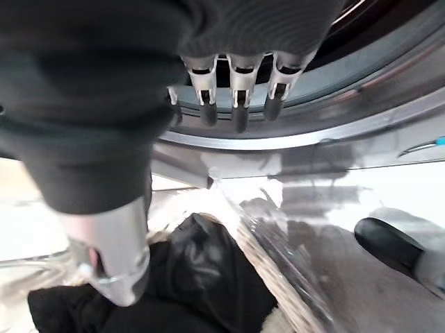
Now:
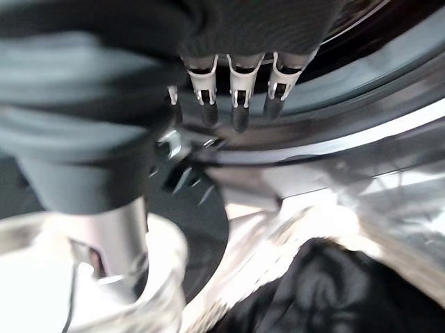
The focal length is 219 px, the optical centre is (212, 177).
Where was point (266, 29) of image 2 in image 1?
on the gripper
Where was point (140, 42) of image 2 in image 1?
on the gripper
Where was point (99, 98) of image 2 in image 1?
on the gripper
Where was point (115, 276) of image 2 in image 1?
on the gripper
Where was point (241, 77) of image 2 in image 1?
on the gripper
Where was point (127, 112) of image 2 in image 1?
on the gripper
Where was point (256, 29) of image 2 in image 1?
on the gripper
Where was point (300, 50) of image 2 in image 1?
on the gripper
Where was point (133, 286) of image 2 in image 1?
on the gripper
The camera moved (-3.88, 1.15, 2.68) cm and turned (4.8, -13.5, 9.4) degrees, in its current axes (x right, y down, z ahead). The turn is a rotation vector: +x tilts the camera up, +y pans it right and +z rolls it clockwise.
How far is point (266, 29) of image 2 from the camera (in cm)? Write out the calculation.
Match in image 1: it moves with the camera, so can't triangulate
Depth by eye: about 6.3 cm
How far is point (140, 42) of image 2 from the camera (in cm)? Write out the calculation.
Match in image 1: it moves with the camera, so can't triangulate
Depth by eye: about 4.8 cm
